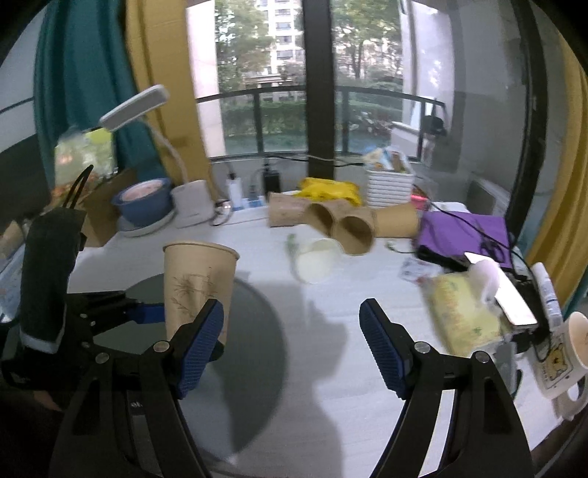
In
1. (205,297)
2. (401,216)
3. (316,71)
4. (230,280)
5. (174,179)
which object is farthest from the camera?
(174,179)

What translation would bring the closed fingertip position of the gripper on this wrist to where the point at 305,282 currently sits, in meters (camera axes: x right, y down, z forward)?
(0.021, 0.026, 0.204)

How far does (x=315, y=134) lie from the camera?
0.518 meters

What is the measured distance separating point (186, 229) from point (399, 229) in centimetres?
45.1

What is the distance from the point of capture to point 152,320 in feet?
0.567

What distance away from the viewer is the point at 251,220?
0.499m

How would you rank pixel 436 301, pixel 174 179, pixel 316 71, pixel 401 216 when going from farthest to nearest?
pixel 174 179
pixel 316 71
pixel 401 216
pixel 436 301

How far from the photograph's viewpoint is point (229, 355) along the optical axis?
234 mm

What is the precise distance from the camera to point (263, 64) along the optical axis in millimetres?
460

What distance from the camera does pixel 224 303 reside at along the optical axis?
0.178 meters

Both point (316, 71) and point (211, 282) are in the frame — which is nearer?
point (211, 282)

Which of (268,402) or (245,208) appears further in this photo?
(245,208)

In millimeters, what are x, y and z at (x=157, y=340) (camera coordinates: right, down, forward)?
(-178, 133, 244)

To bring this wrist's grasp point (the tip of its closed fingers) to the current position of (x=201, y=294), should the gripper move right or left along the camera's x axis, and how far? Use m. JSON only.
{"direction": "left", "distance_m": 0.069}

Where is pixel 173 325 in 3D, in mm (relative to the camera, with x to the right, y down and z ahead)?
(-91, 66, 151)

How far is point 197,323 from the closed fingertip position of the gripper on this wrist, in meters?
0.058

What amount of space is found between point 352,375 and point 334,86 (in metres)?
0.576

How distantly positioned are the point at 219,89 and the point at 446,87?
65.6 centimetres

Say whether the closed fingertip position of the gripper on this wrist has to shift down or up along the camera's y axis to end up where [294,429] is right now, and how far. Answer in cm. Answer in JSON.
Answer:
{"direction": "down", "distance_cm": 14.4}

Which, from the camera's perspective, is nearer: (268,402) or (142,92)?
(268,402)

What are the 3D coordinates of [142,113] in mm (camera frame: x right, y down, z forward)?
(-271, -232, 301)

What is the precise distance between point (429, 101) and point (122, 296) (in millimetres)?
783

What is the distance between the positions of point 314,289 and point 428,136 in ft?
1.898

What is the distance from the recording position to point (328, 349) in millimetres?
237

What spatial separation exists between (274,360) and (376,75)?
64.7cm

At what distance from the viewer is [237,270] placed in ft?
1.201

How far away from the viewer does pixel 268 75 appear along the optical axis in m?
0.481
